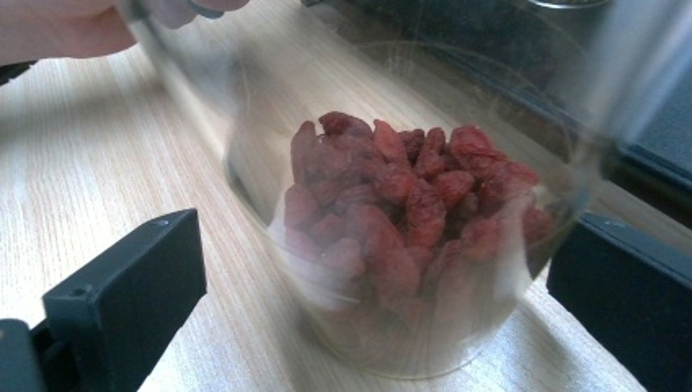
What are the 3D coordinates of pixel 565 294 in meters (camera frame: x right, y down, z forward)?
(0.051, 0.023, 0.082)

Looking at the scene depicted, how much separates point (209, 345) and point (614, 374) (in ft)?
0.377

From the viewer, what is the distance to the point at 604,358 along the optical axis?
0.312 ft

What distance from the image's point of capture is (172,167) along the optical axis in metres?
0.164

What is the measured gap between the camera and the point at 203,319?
0.116 metres

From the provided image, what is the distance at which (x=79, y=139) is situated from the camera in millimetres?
187

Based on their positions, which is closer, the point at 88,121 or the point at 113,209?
the point at 113,209

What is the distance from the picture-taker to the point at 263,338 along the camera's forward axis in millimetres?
110

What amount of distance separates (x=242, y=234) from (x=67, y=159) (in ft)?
0.376

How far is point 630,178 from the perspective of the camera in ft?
0.376

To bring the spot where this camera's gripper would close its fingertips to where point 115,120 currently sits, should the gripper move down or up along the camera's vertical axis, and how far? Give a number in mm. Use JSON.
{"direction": "up", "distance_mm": 48}

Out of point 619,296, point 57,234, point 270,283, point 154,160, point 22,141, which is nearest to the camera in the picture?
point 619,296

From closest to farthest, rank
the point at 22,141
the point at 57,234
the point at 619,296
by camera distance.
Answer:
1. the point at 619,296
2. the point at 57,234
3. the point at 22,141

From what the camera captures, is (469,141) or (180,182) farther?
(180,182)

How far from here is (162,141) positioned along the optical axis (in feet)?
0.580

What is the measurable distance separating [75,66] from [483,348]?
0.964 feet

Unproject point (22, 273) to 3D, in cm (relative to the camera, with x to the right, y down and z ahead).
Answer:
(-12.6, 3.0, 13.7)

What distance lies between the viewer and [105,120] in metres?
0.195

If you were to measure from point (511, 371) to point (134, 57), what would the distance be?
0.271m

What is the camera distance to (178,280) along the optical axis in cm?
7.5

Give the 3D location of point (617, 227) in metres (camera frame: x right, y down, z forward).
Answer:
(0.056, 0.007, 0.073)

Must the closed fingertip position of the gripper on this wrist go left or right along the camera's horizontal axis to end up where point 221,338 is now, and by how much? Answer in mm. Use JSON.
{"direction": "left", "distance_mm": 48}

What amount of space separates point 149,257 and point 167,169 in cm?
11.2

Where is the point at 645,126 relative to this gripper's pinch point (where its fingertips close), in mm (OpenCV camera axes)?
(91, -29, 4)

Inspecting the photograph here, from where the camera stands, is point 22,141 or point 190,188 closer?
point 190,188

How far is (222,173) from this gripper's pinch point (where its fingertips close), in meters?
0.079

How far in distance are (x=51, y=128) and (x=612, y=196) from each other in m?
0.266
